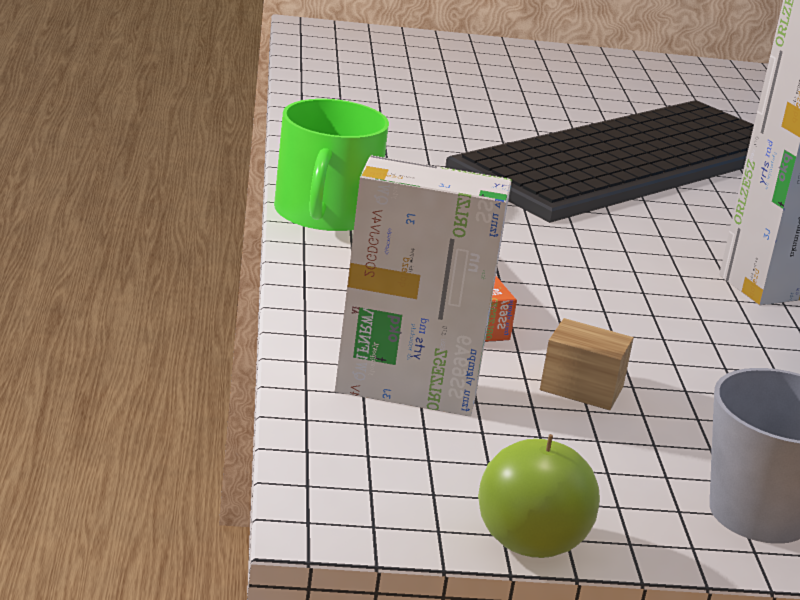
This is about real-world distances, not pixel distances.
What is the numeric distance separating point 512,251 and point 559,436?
0.283 meters

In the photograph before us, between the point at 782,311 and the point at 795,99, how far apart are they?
169 mm

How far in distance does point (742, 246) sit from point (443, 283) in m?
0.357

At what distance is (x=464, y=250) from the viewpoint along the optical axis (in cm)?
101.1

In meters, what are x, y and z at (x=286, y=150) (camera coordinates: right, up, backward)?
(-0.091, 0.119, -1.289)

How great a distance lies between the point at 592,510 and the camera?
90.7cm

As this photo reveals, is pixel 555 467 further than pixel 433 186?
No

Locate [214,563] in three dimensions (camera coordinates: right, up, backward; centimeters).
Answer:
(-23.3, -33.2, -203.2)

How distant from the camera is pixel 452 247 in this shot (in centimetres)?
101.1

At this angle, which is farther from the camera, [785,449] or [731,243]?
[731,243]

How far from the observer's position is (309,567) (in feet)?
2.943

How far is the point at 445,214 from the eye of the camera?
100.2 cm

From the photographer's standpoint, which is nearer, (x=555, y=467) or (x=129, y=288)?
(x=555, y=467)

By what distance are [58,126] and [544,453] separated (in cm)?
252.4

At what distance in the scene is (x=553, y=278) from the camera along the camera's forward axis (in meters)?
1.270

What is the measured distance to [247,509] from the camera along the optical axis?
2.098 m

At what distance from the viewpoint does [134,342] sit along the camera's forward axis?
98.95 inches

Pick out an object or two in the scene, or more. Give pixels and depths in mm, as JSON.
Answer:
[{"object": "block", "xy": [586, 363], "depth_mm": 1084}, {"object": "mug", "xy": [325, 160], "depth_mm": 1248}]
